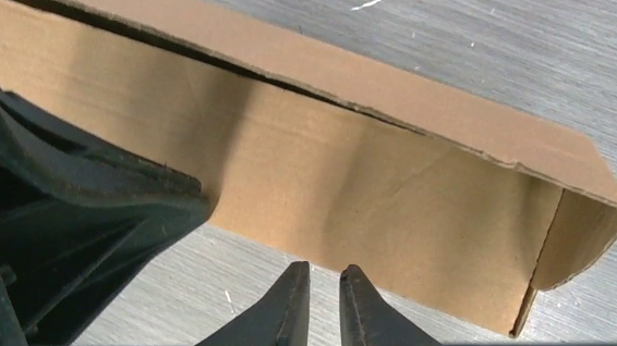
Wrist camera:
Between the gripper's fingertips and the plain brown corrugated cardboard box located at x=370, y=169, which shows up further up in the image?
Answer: the plain brown corrugated cardboard box located at x=370, y=169
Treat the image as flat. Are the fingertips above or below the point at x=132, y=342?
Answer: above
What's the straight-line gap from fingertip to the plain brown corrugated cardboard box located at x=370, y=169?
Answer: 4.8 cm
